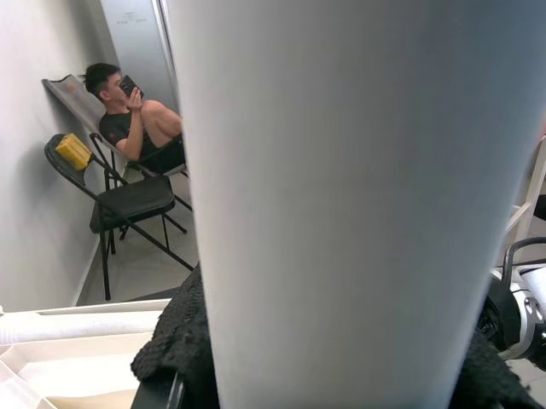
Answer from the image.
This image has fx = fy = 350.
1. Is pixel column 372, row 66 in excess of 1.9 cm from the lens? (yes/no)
yes
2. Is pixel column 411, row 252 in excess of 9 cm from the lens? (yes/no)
no
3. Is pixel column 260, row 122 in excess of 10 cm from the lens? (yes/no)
no
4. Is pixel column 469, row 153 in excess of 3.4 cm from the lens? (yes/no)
yes
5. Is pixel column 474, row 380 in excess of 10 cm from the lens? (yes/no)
no
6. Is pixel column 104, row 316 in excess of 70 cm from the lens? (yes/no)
no
